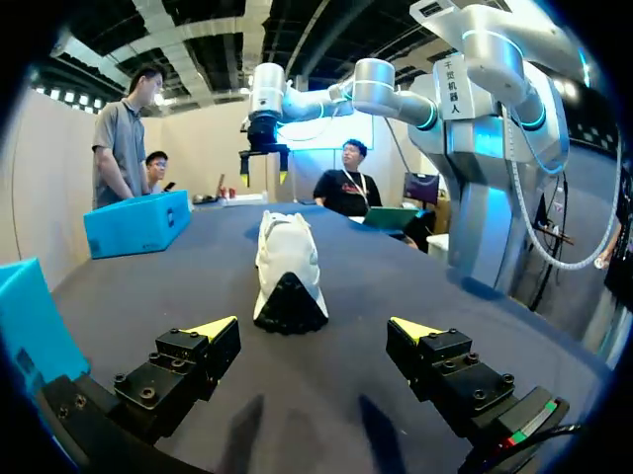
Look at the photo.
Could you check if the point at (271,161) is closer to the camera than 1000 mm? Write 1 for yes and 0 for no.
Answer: 0
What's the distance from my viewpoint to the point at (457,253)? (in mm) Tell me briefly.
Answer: In this image, the depth of the point at (457,253) is roughly 651 mm.
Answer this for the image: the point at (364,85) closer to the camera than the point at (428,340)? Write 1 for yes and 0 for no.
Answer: 0
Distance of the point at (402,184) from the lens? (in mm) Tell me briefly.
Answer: The range from the camera to the point at (402,184) is 2696 mm.
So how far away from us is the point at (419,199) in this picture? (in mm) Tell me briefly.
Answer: In camera coordinates, the point at (419,199) has a depth of 2440 mm.
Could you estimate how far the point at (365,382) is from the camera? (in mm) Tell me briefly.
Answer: Along the camera's viewing axis, the point at (365,382) is 159 mm out.
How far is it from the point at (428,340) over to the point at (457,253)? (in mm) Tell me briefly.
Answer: The point at (428,340) and the point at (457,253) sit about 763 mm from each other.
